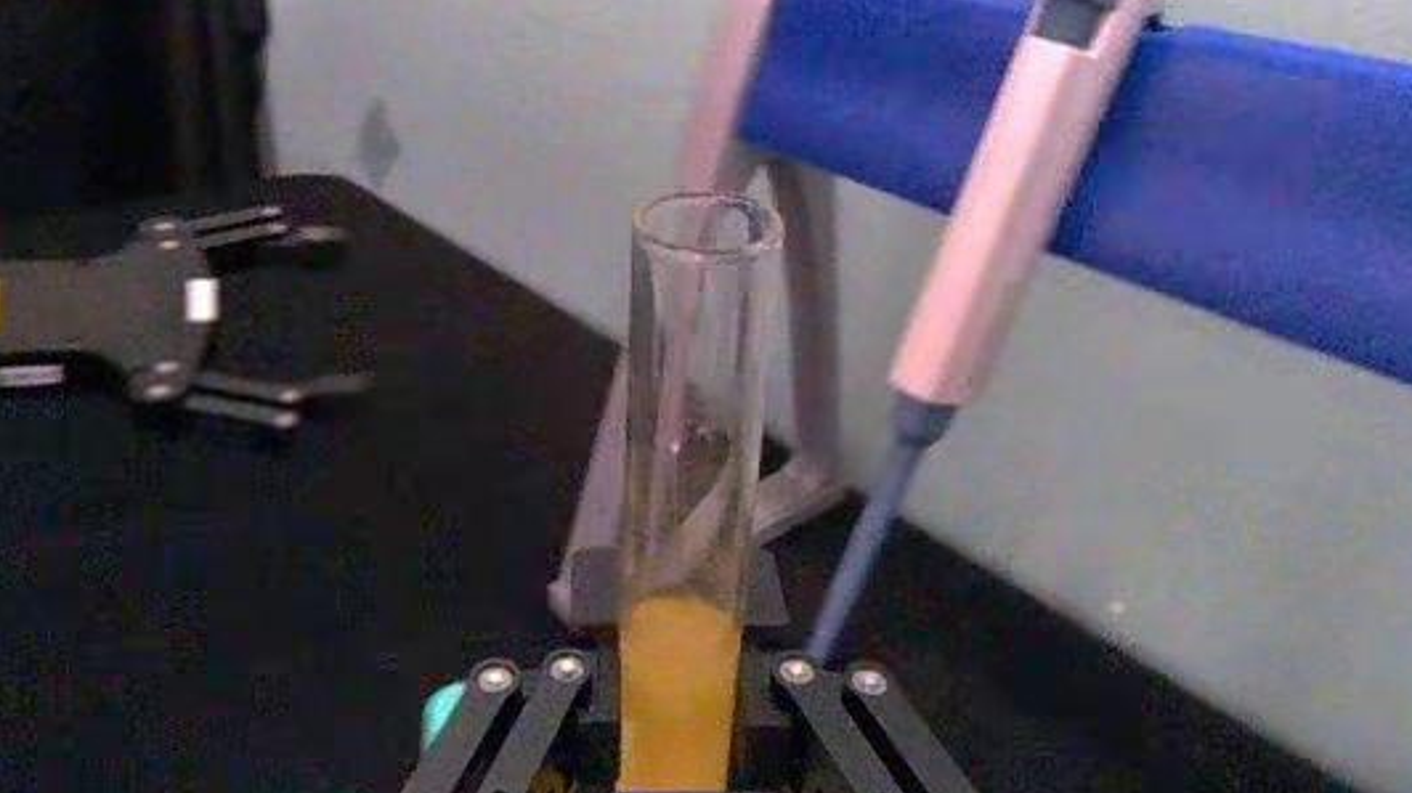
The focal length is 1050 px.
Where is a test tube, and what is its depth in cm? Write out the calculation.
Pixel: (694, 661)
Edge pixels: (623, 487), (753, 498)
Size in pixels = √((753 − 623)² + (498 − 487)²) = 130 px
Real size ≈ 1.6 cm
Depth = focal length × real size / size in pixels = 1050 × 1.6 / 130 = 12.9 cm
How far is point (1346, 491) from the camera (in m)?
0.363
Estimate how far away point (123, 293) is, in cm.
37.2
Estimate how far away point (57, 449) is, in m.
0.516
